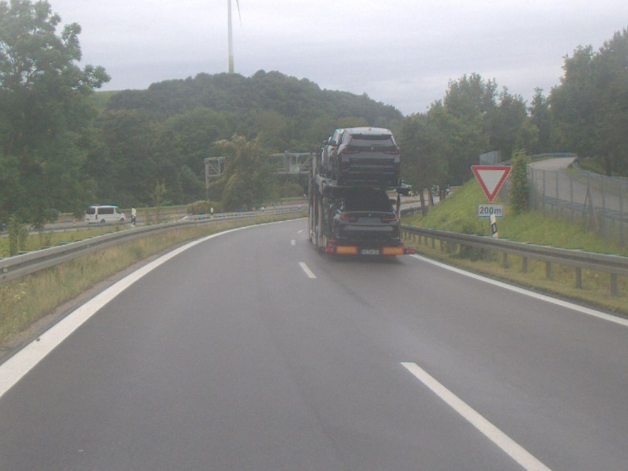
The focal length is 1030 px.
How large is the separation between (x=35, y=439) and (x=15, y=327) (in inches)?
209

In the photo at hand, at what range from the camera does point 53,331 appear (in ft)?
39.5

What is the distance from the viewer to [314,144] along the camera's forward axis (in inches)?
1316

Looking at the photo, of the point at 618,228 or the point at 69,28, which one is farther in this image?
the point at 69,28

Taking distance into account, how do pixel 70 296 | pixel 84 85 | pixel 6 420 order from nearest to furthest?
pixel 6 420 → pixel 70 296 → pixel 84 85

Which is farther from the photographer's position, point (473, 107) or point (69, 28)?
point (69, 28)

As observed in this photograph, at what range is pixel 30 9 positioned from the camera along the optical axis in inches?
2021

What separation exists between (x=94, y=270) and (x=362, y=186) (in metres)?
10.8

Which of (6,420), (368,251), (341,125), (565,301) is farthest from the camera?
(368,251)

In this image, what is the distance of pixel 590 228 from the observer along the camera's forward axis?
35.7m

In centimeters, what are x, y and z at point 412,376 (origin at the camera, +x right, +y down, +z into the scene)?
(91, 125, 976)

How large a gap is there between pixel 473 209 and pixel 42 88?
88.0 feet

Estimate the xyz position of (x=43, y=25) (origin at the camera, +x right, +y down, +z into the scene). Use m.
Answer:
(-13.98, -10.34, 51.89)

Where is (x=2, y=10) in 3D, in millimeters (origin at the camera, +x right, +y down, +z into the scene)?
(-15741, -10857, 50513)

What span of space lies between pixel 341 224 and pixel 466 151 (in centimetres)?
503

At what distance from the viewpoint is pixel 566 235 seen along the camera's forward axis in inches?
1428

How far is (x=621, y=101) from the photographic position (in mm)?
71290

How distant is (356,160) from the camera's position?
28.1 metres

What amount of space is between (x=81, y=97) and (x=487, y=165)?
25.7 metres

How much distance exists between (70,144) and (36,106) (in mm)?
3227

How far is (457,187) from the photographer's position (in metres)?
31.1

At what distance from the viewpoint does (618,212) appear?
31602mm

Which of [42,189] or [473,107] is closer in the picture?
[473,107]
